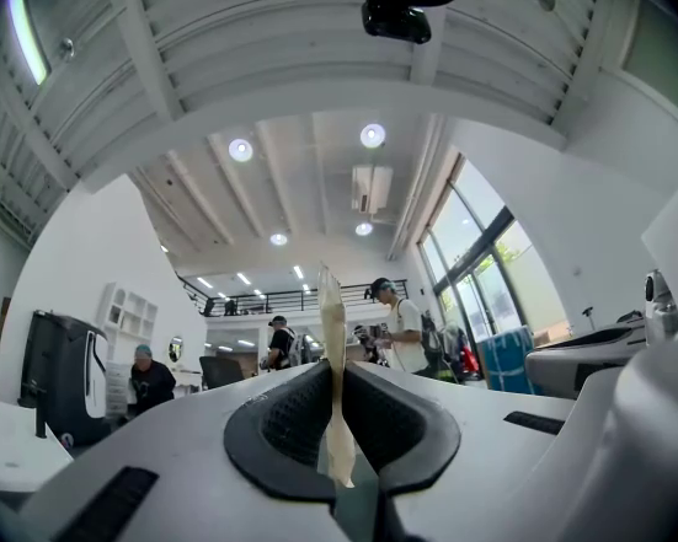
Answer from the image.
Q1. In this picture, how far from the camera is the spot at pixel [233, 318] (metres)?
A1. 5.52 meters

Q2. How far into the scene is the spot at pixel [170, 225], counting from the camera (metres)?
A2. 5.01 meters

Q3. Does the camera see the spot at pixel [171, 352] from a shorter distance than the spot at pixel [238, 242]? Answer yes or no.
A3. Yes

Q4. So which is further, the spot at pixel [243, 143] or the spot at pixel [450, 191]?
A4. The spot at pixel [450, 191]

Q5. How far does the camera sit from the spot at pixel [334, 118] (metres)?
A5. 3.56 meters

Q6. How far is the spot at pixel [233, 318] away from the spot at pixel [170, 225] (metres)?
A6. 4.03 meters

